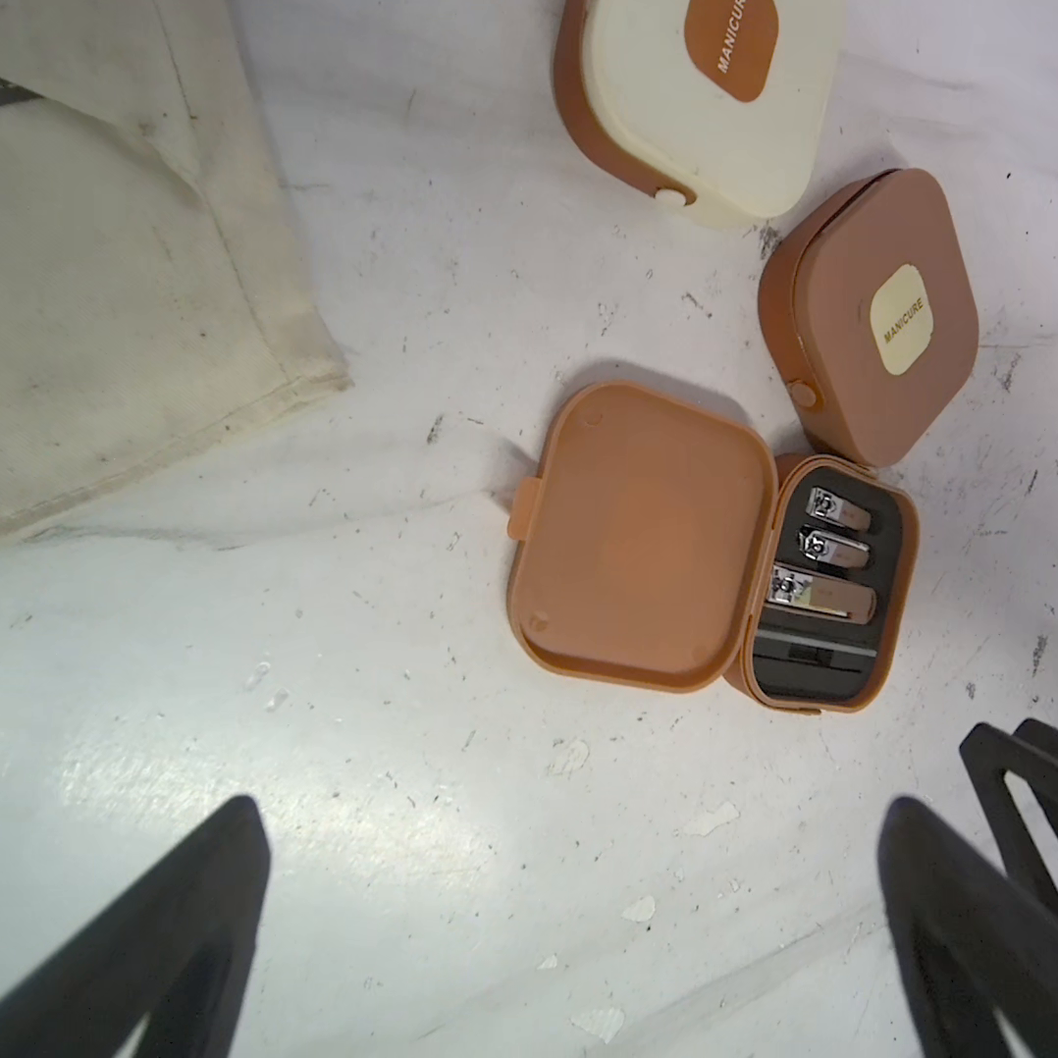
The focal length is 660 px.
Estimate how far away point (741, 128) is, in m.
0.24
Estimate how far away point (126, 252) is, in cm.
17.0
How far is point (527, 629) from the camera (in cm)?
24.5
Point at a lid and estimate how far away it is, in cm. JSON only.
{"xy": [868, 303], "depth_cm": 28.8}
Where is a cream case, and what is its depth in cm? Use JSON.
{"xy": [705, 5], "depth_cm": 22.8}
